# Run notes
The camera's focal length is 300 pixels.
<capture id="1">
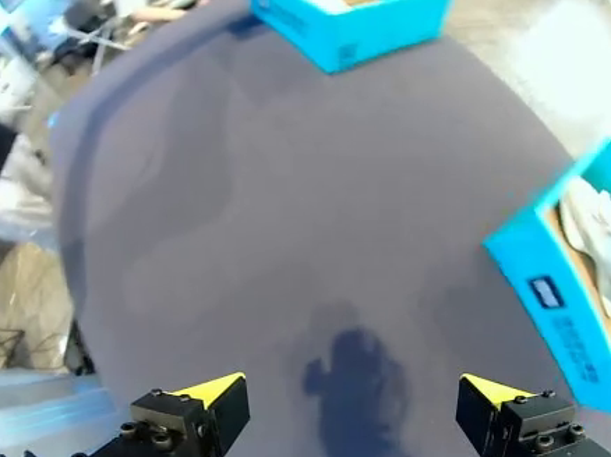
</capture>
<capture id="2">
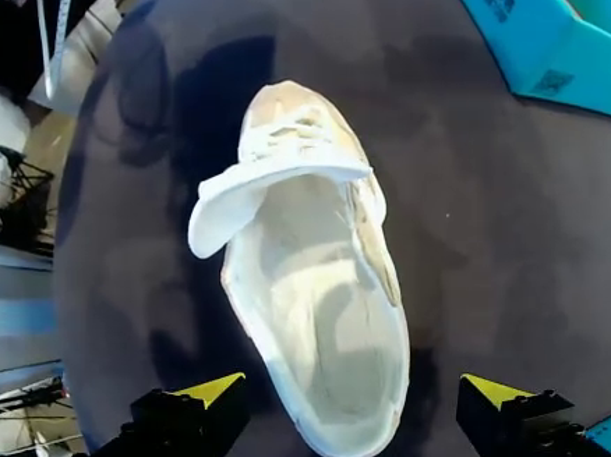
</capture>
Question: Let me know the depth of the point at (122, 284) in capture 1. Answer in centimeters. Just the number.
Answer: 42

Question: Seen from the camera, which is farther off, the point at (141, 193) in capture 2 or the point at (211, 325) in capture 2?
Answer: point at (141, 193) in capture 2

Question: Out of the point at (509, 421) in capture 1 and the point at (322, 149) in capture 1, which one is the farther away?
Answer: point at (322, 149) in capture 1

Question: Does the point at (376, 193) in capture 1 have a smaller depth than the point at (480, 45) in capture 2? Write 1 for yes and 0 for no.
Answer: 0

